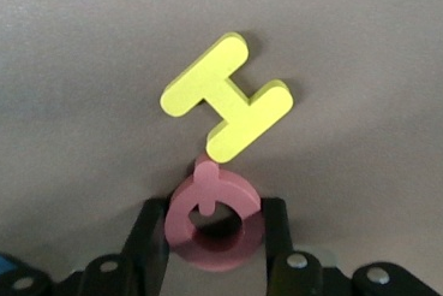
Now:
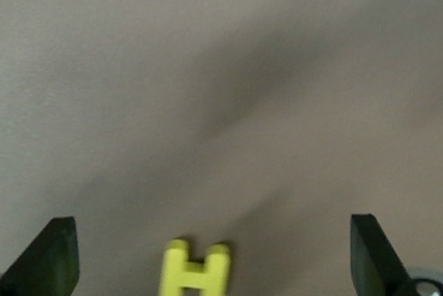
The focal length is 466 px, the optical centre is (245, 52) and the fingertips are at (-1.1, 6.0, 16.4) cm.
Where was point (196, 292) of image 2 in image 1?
[215, 119]
